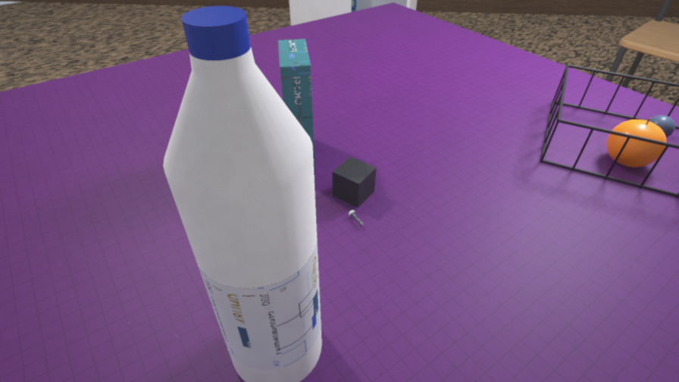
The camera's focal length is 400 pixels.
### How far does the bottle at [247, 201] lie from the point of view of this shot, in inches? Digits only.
8.3

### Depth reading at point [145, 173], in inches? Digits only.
23.5

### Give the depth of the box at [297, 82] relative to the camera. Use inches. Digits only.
20.0

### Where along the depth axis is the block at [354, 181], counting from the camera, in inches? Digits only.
20.4

